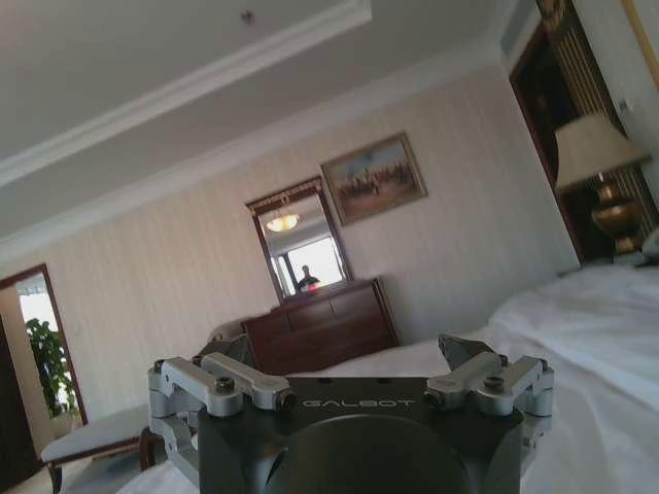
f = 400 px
Query: In this photo, does the spot at pixel <644, 325> lie less than 1m from the point the shot was taken from? Reply YES or NO.
Result: YES
Query: Give the 3D distance separating the spot at pixel <644, 325> and the spot at pixel <160, 220>. Round it.
Result: Around 4.0m
Query: Which one's nearer, the spot at pixel <91, 228> or the spot at pixel <441, 246>?
Result: The spot at pixel <441, 246>
Query: Does the spot at pixel <473, 76> sit beyond the 6.1m mark from the camera? Reply YES or NO.
Result: NO
Query: What is the depth value of the spot at pixel <608, 109>? Round it.
Result: Around 2.2m
Query: Could you estimate how far the spot at pixel <460, 122> is from the camera? Round it.
Result: Around 3.4m
Query: From this vantage point, how far off is the spot at pixel <160, 220>? Round it.
Result: Around 4.0m
Query: how far away is the spot at pixel <91, 228> from the spot at pixel <441, 246>
Round it.
Result: Around 3.5m
